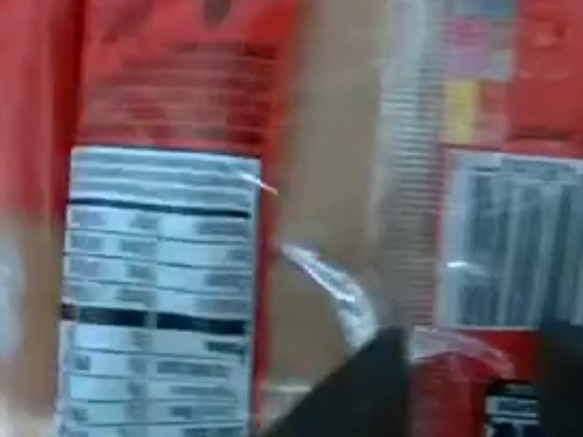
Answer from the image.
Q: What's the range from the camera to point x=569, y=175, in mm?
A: 104 millimeters
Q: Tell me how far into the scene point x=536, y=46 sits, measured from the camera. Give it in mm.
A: 107 millimeters
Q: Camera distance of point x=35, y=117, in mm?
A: 132 millimeters
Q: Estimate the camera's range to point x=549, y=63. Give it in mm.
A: 106 millimeters
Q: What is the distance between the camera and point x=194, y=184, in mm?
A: 120 millimeters
